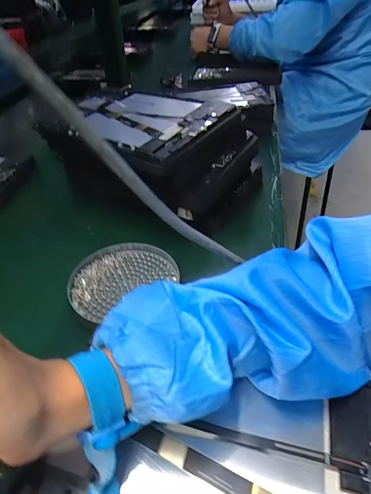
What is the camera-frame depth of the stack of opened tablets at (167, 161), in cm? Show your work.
Edge pixels: (36, 129), (271, 118)
Real span across the view ≈ 33.0 cm
Apparent span = √((271 − 36)² + (129 − 118)²) = 235 px
Focal length ≈ 350 px
Depth = focal length × real span ÷ apparent span = 350 × 33.0 ÷ 235 = 49.1 cm
